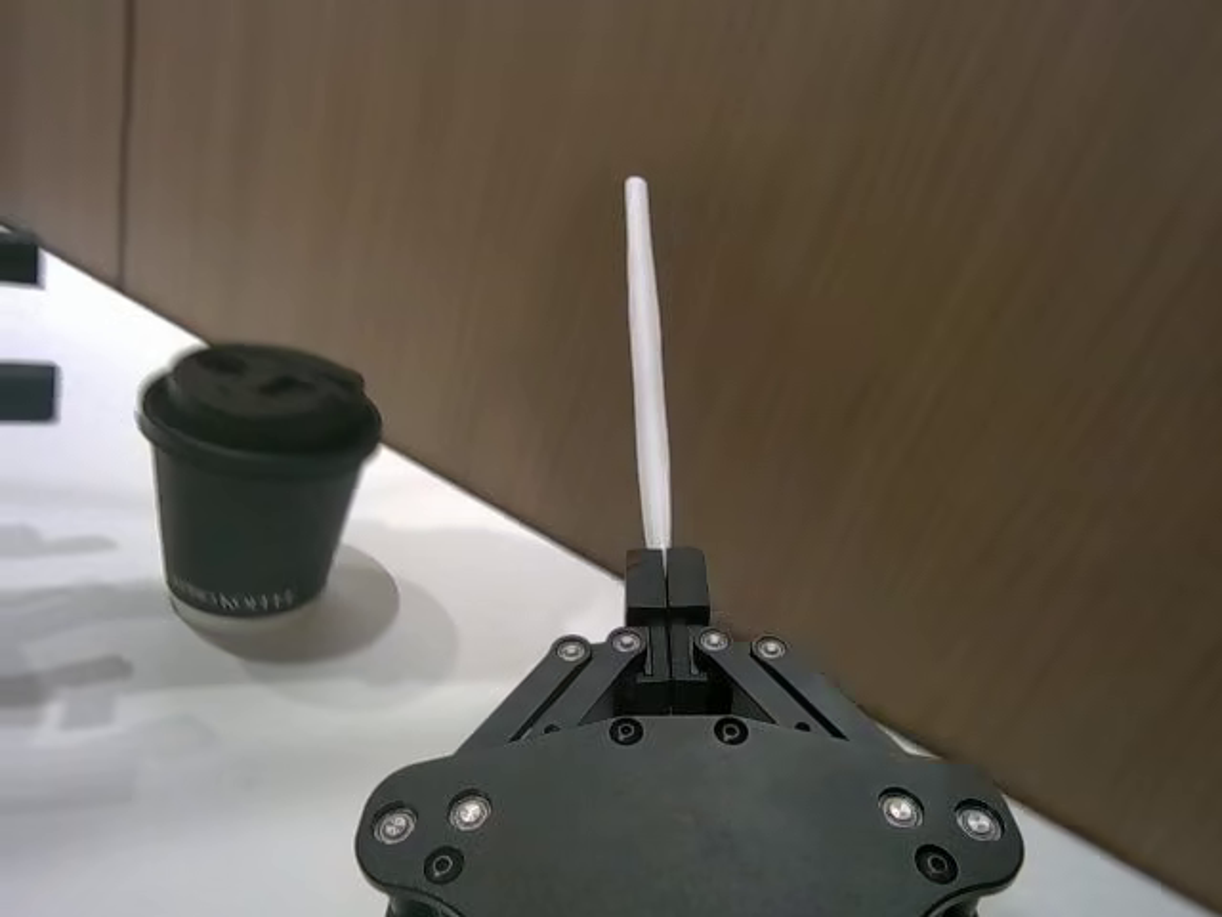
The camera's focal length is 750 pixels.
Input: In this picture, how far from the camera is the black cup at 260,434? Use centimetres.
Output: The distance from the camera to the black cup at 260,434 is 27.5 cm.
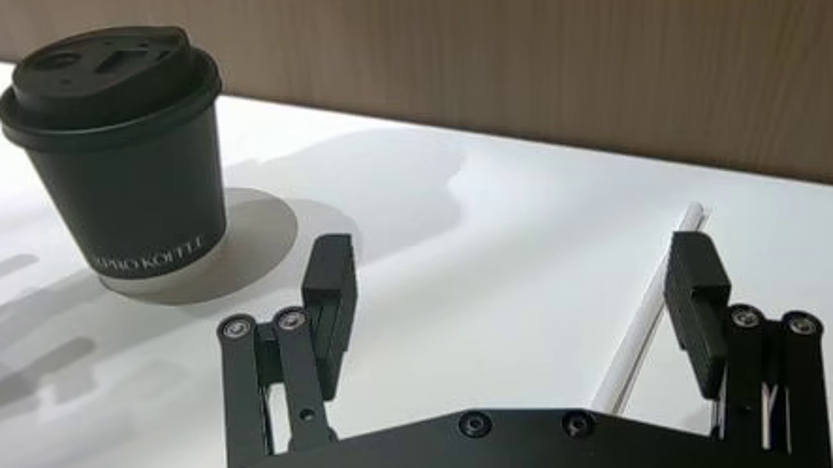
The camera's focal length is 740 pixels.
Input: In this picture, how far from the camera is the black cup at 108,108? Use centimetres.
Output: The distance from the camera to the black cup at 108,108 is 29.3 cm.
